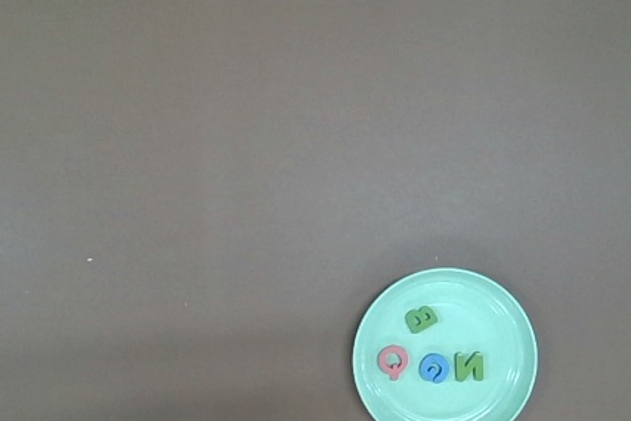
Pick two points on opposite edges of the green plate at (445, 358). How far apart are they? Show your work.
True size ≈ 19.7 cm
Opposite edges: (353, 359), (537, 359)
Size in the image = 537 - 353 = 184 px
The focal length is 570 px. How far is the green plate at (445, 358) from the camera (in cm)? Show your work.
Depth = focal length · true size / size in the image = 570 · 19.7 / 184 = 61.0 cm
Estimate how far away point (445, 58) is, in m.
0.63
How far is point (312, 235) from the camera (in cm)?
63.5
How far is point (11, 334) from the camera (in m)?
0.65
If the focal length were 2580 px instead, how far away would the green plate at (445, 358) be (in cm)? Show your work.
Depth = focal length · true size / size in the image = 2580 · 19.7 / 184 = 276.2 cm
